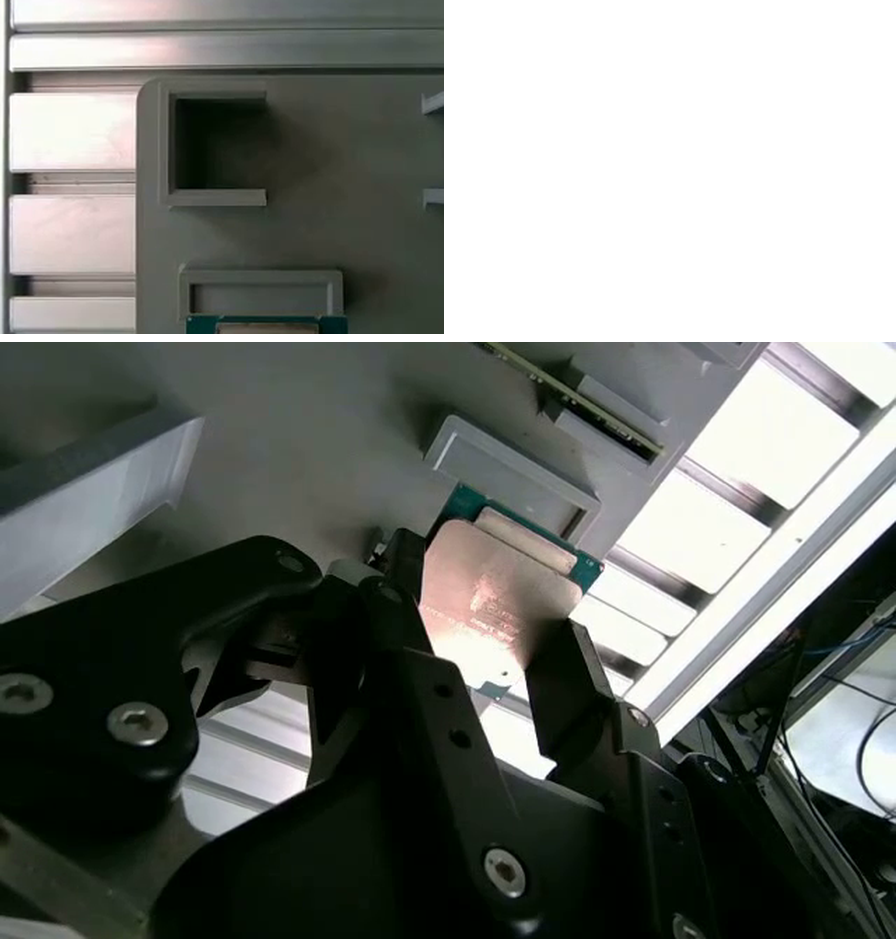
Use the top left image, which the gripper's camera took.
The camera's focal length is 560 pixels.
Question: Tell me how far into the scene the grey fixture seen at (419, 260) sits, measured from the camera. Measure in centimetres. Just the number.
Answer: 20.7

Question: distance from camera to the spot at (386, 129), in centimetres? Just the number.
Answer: 20.9

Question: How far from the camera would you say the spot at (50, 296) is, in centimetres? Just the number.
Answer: 22.0

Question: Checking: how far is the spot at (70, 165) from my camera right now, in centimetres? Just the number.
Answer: 21.9

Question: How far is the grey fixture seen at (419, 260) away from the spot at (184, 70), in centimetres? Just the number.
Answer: 11.5

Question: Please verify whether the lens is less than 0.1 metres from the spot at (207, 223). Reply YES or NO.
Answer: NO

